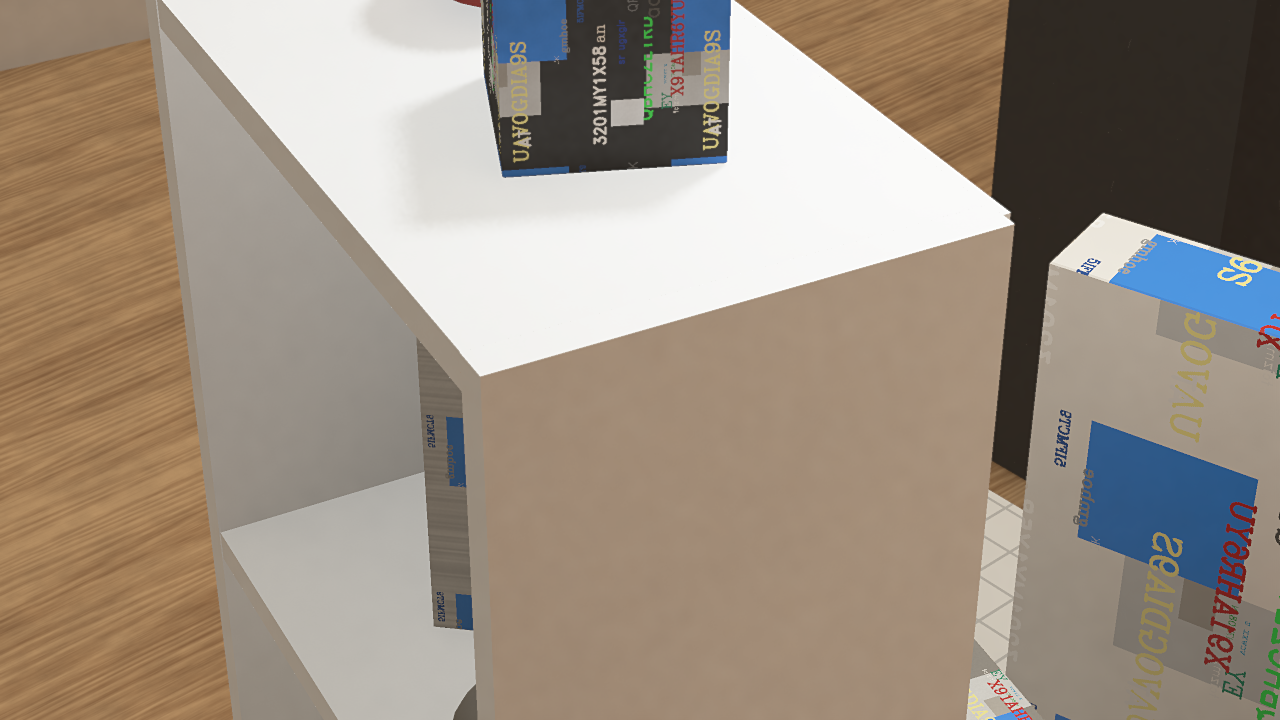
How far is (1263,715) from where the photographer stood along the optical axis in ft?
3.92

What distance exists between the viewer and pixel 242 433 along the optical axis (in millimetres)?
1021

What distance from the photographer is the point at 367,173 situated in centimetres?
79.0

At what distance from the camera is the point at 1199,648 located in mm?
1197

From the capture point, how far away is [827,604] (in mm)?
809

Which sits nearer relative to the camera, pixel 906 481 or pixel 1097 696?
pixel 906 481

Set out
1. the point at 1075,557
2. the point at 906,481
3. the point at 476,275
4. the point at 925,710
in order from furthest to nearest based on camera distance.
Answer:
the point at 1075,557
the point at 925,710
the point at 906,481
the point at 476,275

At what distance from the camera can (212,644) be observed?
2632mm

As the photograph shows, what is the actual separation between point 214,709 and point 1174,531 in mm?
1566

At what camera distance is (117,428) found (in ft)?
9.74

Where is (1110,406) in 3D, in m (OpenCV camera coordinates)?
(0.223, 0.022, 1.160)

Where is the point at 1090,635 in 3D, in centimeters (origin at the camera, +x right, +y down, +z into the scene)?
(22.7, 13.9, 123.4)

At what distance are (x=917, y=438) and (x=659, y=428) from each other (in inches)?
3.97

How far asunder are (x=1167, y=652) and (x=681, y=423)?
549mm

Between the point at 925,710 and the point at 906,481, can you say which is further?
the point at 925,710

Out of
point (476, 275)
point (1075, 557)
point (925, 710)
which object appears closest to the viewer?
point (476, 275)

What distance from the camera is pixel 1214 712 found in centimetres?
121.1

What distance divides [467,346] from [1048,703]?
65.2 cm

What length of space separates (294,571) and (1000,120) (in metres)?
1.78

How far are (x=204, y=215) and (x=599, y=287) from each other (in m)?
0.28

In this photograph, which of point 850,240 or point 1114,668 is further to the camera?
point 1114,668

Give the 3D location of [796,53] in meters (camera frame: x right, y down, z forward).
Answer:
(0.055, -0.108, 0.862)

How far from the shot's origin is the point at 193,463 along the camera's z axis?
2.91 metres
